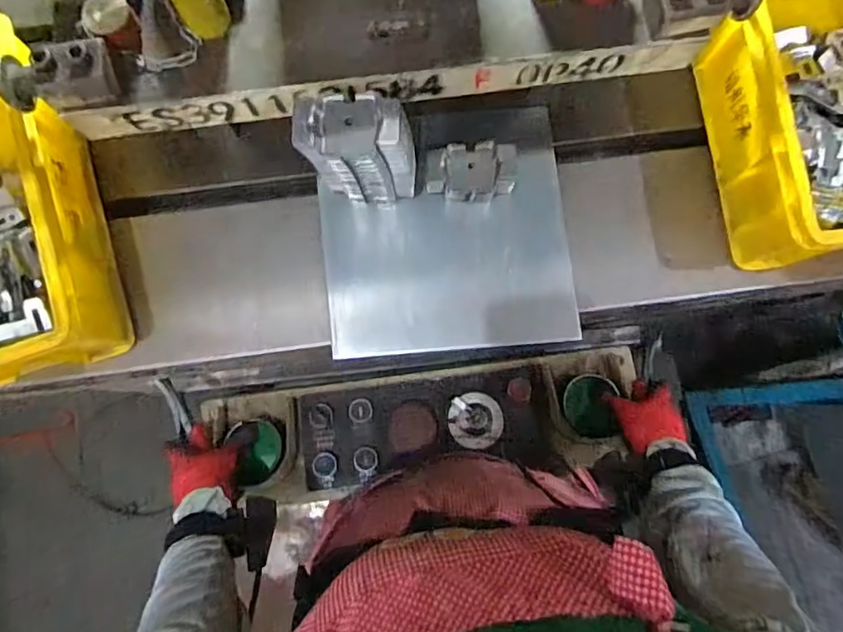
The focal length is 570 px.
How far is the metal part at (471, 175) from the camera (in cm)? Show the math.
Endpoints: (425, 171), (516, 171)
Real size ≈ 9.6 cm
Size in the image = 516 - 425 = 91 px
Distance from the camera = focal length · real size / size in the image = 570 · 9.6 / 91 = 60.1 cm
